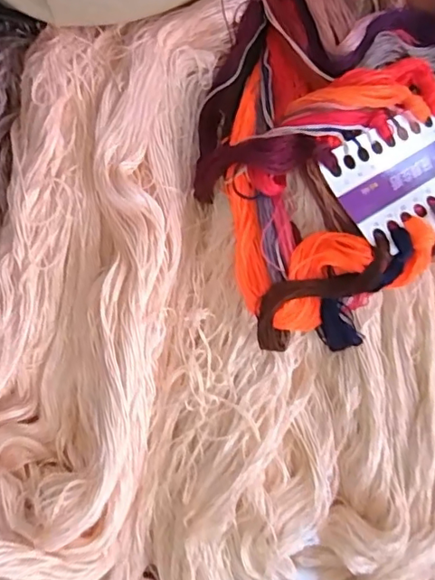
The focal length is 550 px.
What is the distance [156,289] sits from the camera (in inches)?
16.78

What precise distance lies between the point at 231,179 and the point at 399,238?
0.130 metres

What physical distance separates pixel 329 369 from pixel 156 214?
177mm

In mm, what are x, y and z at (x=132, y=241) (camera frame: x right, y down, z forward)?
(-63, -41, 417)

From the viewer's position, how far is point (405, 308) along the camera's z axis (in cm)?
41.3

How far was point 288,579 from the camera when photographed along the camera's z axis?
1.379 ft

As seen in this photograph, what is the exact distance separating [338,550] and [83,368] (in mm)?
222

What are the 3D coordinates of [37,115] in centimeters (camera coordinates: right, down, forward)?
(-14.2, -14.1, 42.3)

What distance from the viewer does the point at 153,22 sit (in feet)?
1.348

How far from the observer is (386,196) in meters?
0.387

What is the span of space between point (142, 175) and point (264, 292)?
134 millimetres

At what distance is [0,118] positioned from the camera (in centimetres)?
45.1

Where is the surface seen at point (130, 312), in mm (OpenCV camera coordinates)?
(-63, 11, 418)

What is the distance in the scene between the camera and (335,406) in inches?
16.77

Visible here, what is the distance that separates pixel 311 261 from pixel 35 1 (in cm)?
26.8

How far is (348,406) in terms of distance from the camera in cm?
41.9

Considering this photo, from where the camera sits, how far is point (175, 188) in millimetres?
431

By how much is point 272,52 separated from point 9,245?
10.04 inches
